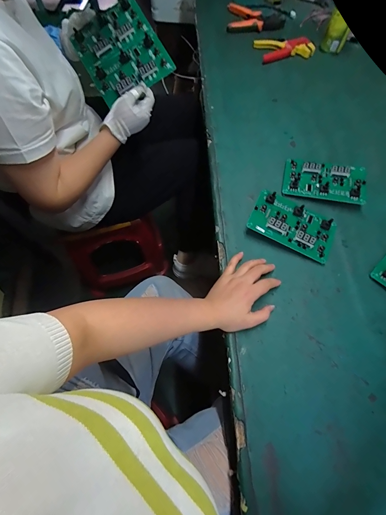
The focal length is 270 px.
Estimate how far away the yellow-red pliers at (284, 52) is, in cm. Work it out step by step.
Opposite edges: (254, 48), (313, 43)
True size across the line of sight ≈ 17.6 cm
Size in pixels = √((313 - 254)² + (48 - 43)²) = 59 px
Distance = focal length · true size / size in pixels = 270 · 17.6 / 59 = 80.5 cm
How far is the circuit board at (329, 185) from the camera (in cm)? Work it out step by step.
Opposite edges: (283, 177), (365, 187)
True size across the line of sight ≈ 18.2 cm
Size in pixels = √((365 - 283)² + (187 - 177)²) = 83 px
Distance = focal length · true size / size in pixels = 270 · 18.2 / 83 = 59.2 cm
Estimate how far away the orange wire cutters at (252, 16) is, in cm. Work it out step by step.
Opposite edges: (228, 24), (284, 25)
True size across the line of sight ≈ 18.0 cm
Size in pixels = √((284 - 228)² + (25 - 24)²) = 56 px
Distance = focal length · true size / size in pixels = 270 · 18.0 / 56 = 86.8 cm
